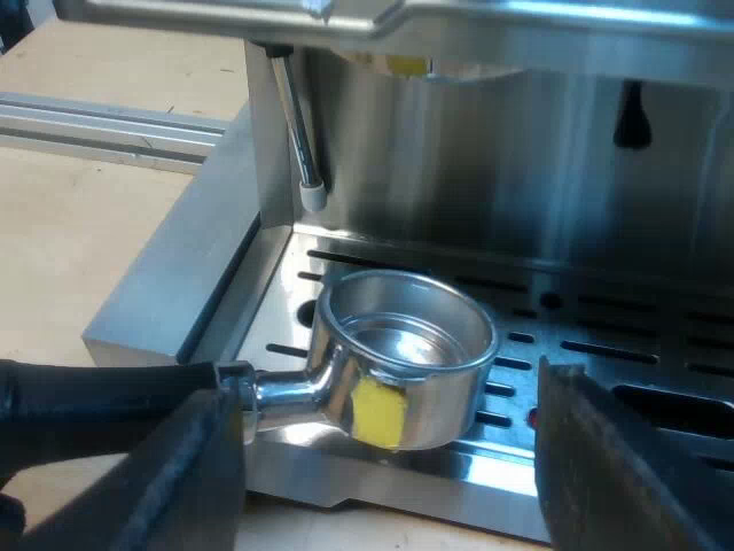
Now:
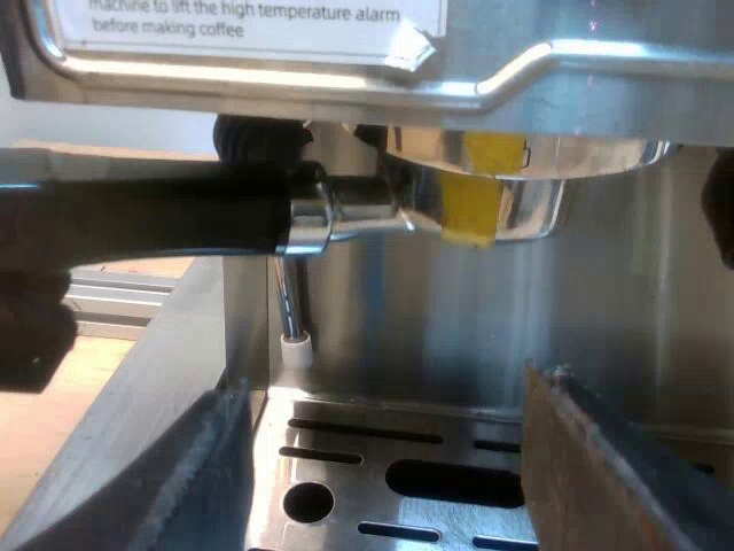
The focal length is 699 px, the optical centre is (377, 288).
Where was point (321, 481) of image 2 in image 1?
hidden
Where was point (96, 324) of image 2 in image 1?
[164, 159]
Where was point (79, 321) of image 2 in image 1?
[150, 157]
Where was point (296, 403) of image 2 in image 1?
[316, 237]
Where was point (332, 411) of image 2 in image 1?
[347, 246]
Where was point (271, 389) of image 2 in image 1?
[296, 225]
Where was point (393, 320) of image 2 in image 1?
[391, 172]
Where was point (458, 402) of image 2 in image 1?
[448, 241]
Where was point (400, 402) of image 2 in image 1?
[400, 239]
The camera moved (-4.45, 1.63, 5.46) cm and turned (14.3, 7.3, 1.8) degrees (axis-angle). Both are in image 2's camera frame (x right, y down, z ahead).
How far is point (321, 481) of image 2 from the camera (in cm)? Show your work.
Match in image 1: hidden, so can't triangulate
Depth by eye ≈ 27.7 cm
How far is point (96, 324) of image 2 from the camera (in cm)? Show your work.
Match in image 1: (164, 159)
Lens distortion: small
Without the rotation = (164, 159) rotated by (-14.3, -7.3, -1.8) degrees = (64, 342)
Parallax in x = 64 - 96 = -32 px
Pixels from centre = 64 - 377 = -313 px
Depth = (focal length * move right - pixels from centre * move ahead) / parallax = (699 * (-4.45) - (-313) * 5.46) / (-32) = (-3110.55 - (-1708.98)) / (-32) = -1401.57 / (-32) = 43.8 cm
